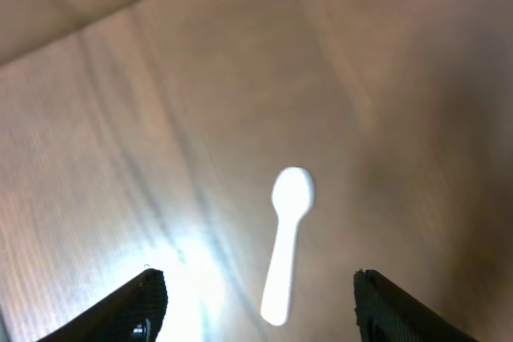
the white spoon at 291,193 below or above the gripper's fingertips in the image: above
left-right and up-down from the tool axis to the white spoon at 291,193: 0.036 m to the right, then 0.087 m down
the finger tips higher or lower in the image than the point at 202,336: higher
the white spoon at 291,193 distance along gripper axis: 0.213 m
